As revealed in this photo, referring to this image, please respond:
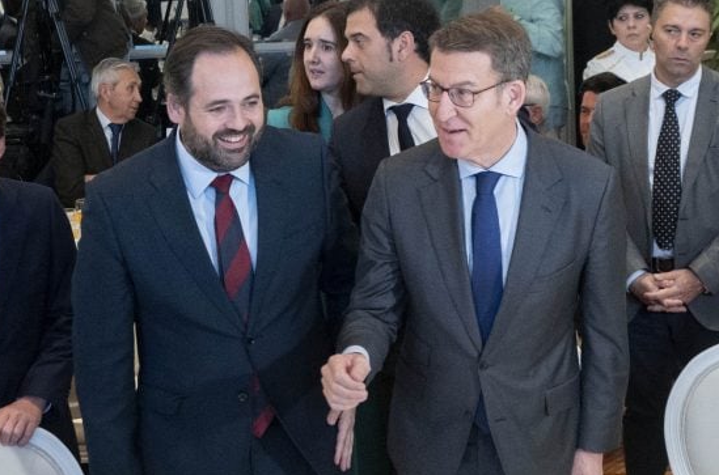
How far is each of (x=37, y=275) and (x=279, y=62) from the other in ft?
14.5

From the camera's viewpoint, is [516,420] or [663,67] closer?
[516,420]

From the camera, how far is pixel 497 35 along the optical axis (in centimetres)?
233

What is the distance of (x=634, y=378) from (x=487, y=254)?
132 centimetres

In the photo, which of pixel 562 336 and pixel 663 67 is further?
pixel 663 67

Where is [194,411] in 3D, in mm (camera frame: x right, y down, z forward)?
(-326, 344, 2395)

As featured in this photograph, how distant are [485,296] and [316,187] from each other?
1.36 ft

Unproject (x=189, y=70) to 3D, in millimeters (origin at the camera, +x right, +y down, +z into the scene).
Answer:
(-323, -318, 2310)

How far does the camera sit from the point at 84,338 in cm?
236

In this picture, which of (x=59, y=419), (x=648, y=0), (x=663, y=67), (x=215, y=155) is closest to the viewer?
(x=215, y=155)

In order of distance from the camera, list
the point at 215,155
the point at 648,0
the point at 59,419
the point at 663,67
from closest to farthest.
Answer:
the point at 215,155 < the point at 59,419 < the point at 663,67 < the point at 648,0

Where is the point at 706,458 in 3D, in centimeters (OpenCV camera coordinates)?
(73, 47, 255)

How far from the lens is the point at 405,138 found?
122 inches

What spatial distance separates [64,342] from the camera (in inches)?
109

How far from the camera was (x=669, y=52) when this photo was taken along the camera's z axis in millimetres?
3392

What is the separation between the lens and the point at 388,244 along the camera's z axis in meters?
2.44

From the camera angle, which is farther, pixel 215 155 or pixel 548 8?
pixel 548 8

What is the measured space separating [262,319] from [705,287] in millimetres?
1463

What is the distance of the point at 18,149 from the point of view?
6555 millimetres

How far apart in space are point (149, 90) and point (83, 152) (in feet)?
4.01

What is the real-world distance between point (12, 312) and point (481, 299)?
1070 mm

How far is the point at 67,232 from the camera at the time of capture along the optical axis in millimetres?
2850

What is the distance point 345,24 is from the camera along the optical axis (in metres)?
3.51
